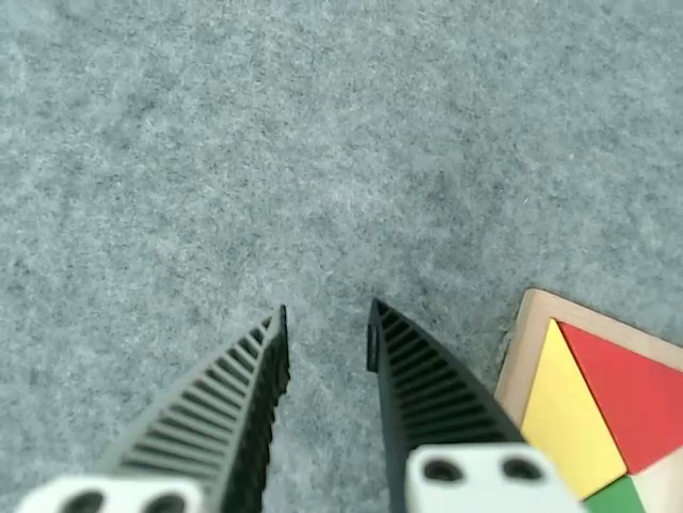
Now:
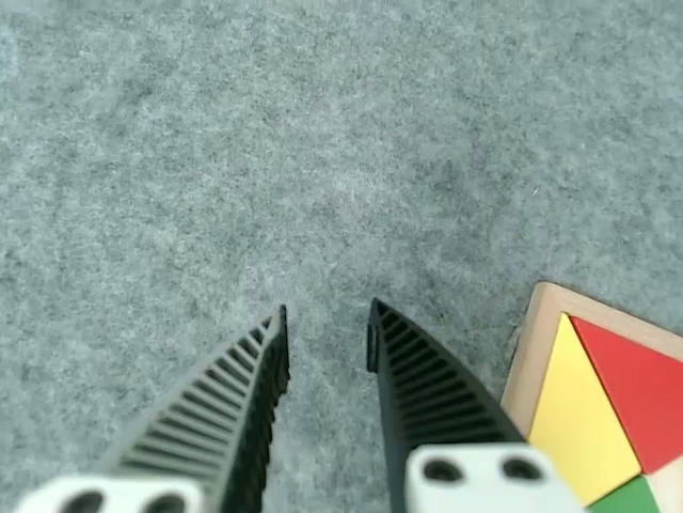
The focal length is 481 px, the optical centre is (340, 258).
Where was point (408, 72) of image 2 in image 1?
[402, 85]
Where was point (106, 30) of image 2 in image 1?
[110, 47]
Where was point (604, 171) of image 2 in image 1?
[593, 181]
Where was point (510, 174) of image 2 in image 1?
[501, 184]
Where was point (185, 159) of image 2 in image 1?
[186, 171]
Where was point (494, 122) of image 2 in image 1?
[486, 134]
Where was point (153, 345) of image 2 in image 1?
[156, 351]
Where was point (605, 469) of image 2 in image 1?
[592, 470]
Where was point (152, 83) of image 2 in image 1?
[154, 98]
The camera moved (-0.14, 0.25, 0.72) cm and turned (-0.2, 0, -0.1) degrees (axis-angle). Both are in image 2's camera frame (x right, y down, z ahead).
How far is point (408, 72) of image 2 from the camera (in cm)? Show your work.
Match in image 1: (402, 85)
Lens distortion: small
Corrected for the turn = (402, 85) rotated by (0.2, 0, 0.1) degrees = (402, 83)
Shift in y = 83 - 72 = 11 px
Pixels from centre = 83 - 258 = -175 px
Depth = (focal length * move down - pixels from centre * move ahead) / shift = (481 * 0.25 - (-175) * 0.72) / 11 = (120.25 - (-126)) / 11 = 246.25 / 11 = 22.4 cm
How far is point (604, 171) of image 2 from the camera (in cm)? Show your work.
Match in image 1: (593, 181)
Lens distortion: small
Corrected for the turn = (593, 181) rotated by (0.2, 0, 0.1) degrees = (593, 180)
Shift in x = 593 - 604 = -11 px
Pixels from centre = 593 - 340 = 253 px
Depth = (focal length * move right - pixels from centre * move ahead) / shift = (481 * (-0.14) - 253 * 0.72) / (-11) = (-67.34 - 182.16) / (-11) = -249.5 / (-11) = 22.7 cm
